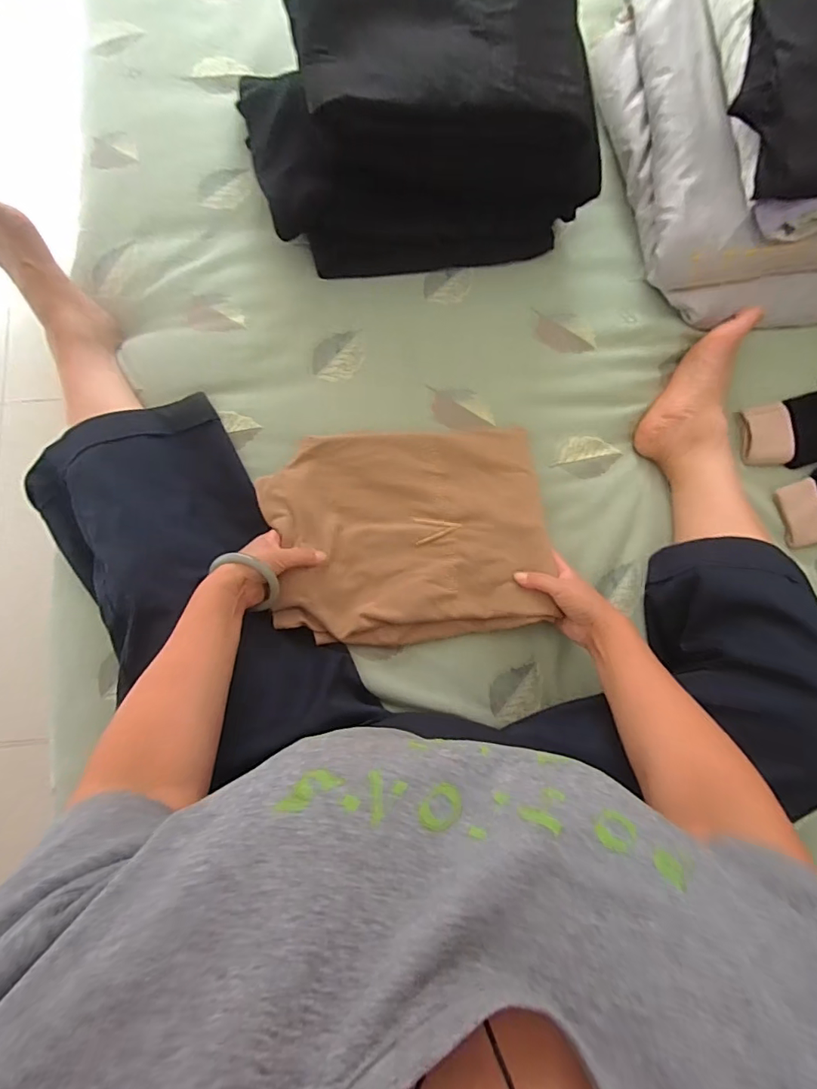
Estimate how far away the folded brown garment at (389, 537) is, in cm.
57.8
